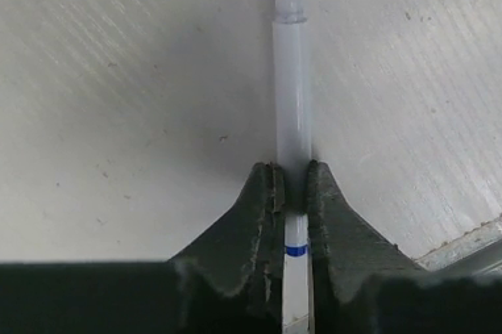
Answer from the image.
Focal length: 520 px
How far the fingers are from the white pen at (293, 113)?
2.0 centimetres

